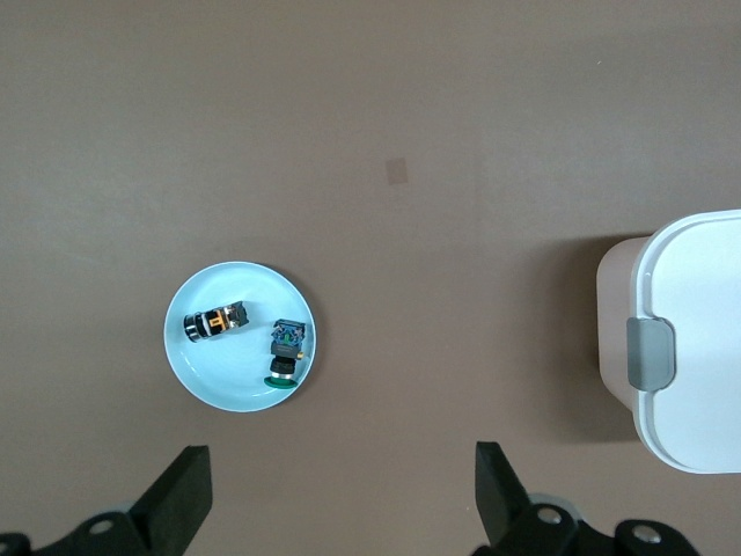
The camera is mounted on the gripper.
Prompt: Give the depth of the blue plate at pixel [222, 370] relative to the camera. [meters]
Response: 0.565

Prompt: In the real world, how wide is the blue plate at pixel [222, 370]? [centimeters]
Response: 18.6

